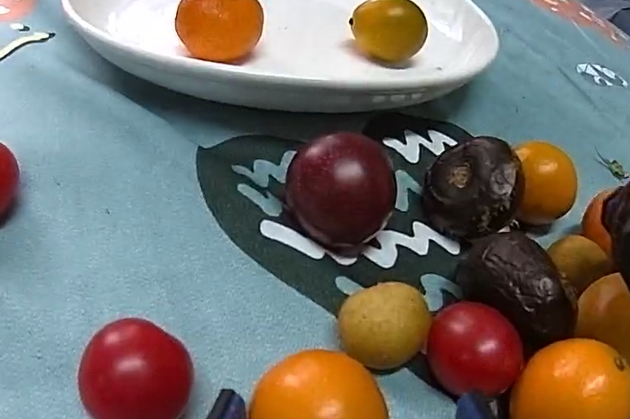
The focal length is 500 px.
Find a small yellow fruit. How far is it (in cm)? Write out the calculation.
Pixel: (383, 324)
Edge pixels: (337, 326), (429, 326)
Apparent size = 429 − 337 = 92 px
Actual size ≈ 2.7 cm
Depth = focal length × actual size / apparent size = 500 × 2.7 / 92 = 14.7 cm
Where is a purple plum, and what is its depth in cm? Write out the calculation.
Pixel: (341, 186)
Edge pixels: (309, 236), (371, 139)
Apparent size = √((371 − 309)² + (236 − 139)²) = 115 px
Actual size ≈ 3.9 cm
Depth = focal length × actual size / apparent size = 500 × 3.9 / 115 = 17.0 cm
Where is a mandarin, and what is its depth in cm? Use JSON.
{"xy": [219, 19], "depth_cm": 20.8}
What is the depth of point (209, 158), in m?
0.182
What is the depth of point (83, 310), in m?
0.139
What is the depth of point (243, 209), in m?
0.175
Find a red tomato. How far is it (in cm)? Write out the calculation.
Pixel: (473, 348)
Edge pixels: (424, 348), (524, 348)
Apparent size = 524 − 424 = 100 px
Actual size ≈ 3.0 cm
Depth = focal length × actual size / apparent size = 500 × 3.0 / 100 = 15.0 cm
